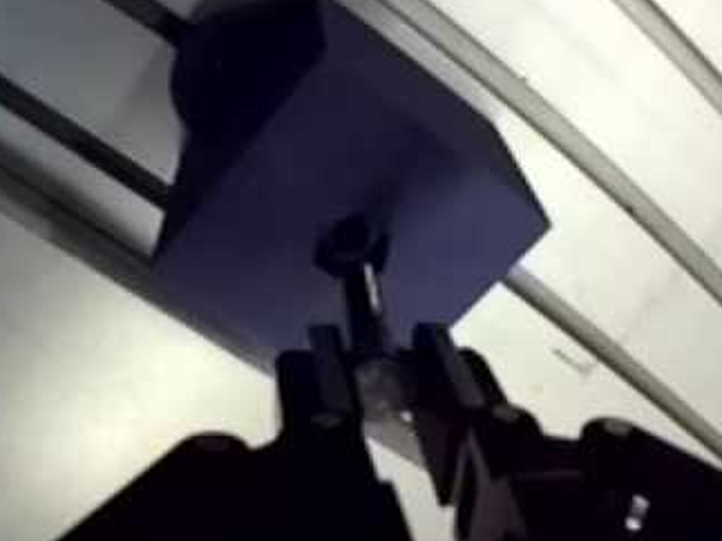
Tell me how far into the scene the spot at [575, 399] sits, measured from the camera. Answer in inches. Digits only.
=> 13.3
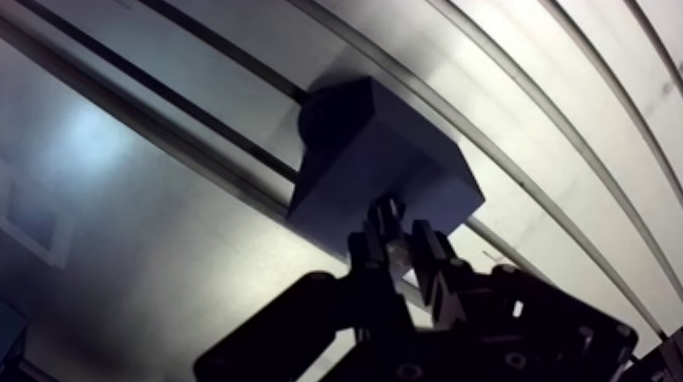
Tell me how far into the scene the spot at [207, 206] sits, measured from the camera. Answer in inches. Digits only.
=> 10.9
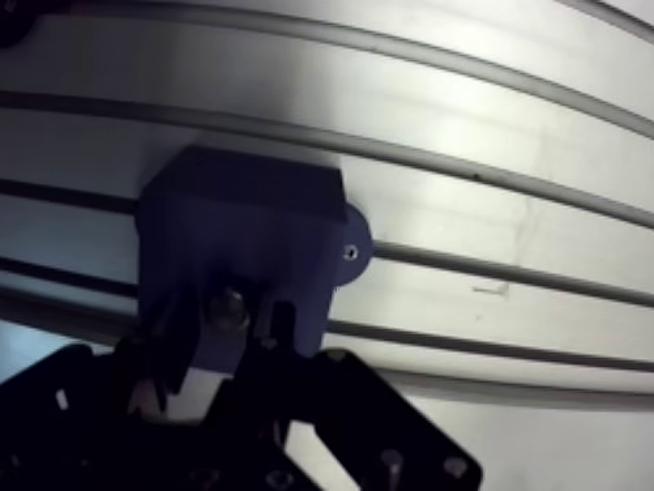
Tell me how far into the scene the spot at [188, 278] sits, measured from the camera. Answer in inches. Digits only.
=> 6.9
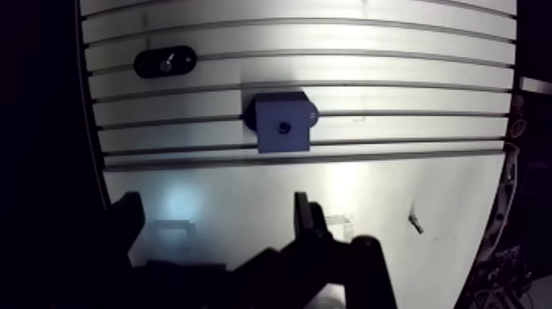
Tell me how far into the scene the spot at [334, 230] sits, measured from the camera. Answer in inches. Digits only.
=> 22.5
